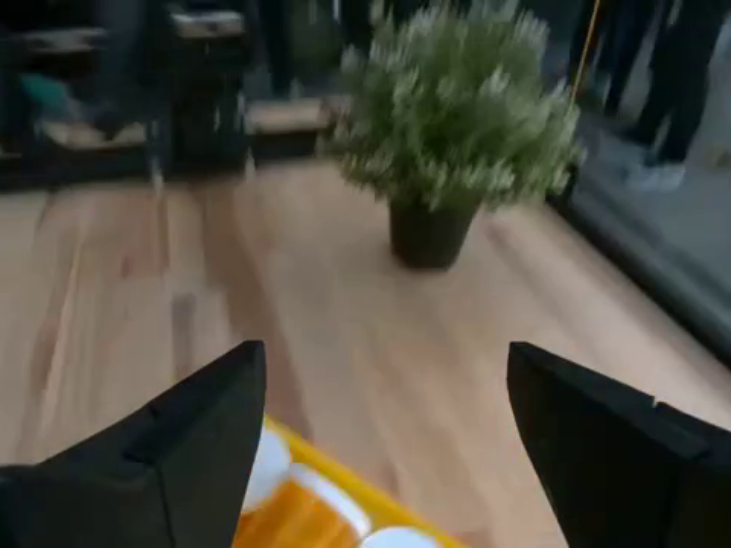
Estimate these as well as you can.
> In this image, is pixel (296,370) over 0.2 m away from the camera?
yes
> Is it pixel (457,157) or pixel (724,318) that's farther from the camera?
pixel (724,318)
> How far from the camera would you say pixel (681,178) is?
roughly 2.462 m
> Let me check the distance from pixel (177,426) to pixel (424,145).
roughly 0.315 m
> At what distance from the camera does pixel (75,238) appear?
roughly 0.480 m
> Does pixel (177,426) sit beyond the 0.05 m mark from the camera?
yes
